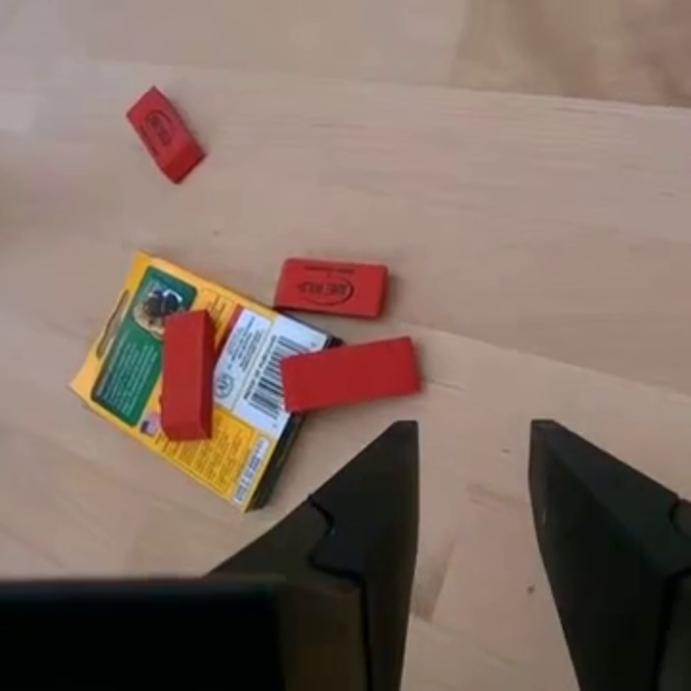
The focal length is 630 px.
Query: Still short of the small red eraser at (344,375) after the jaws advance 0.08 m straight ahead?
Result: Yes
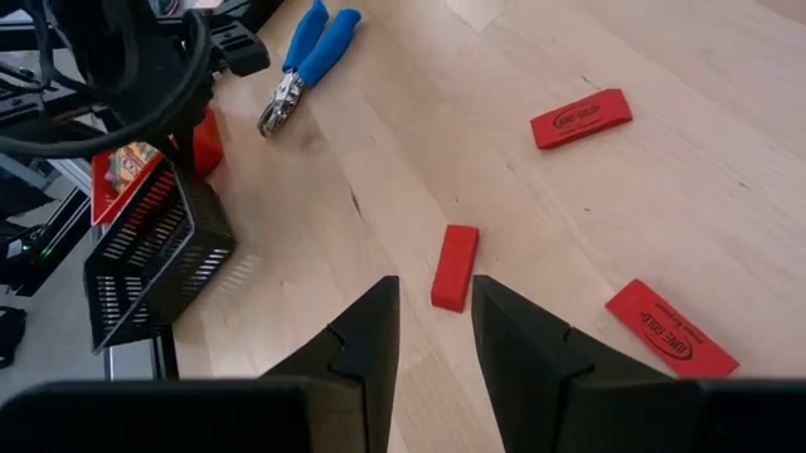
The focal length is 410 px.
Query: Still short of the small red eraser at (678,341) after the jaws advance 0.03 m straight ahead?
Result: Yes
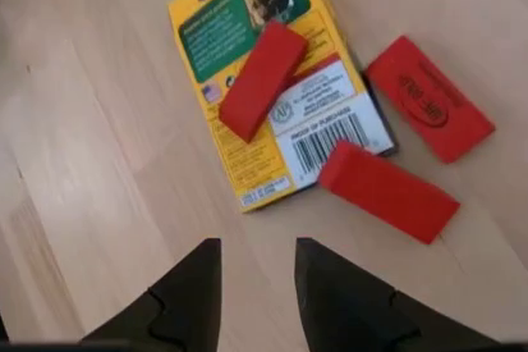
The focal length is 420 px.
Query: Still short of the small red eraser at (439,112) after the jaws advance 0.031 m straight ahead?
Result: Yes
